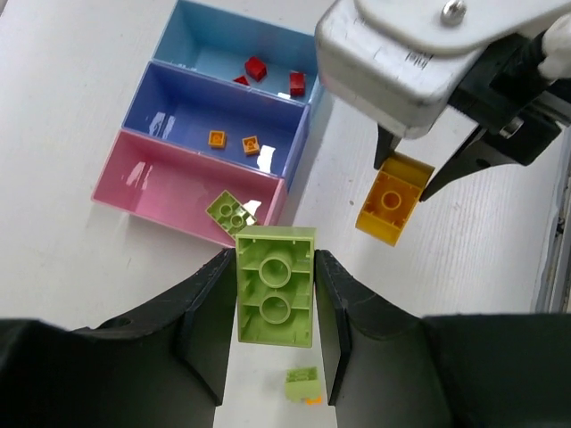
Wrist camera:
Prompt: If a person described the green brick near column 274, row 254 as being to the left of the yellow-orange plastic brick near column 401, row 180 here, did they make an error?
Response: no

Prompt: Would pushing the yellow-orange plastic brick near column 401, row 180 to the left, as seen from the camera, move it toward the green brick near column 274, row 254?
Response: yes

Prompt: With fake shallow focus locked on the nearest part of the scene, which of the green brick near column 274, row 254 or the yellow-orange plastic brick near column 401, row 180 would look softer?
Response: the yellow-orange plastic brick

Prompt: Which would a lidar pulse from the camera bounce back from later: the lime-green two-stud plastic brick near column 302, row 381 or the green brick near column 274, row 254?
Response: the lime-green two-stud plastic brick

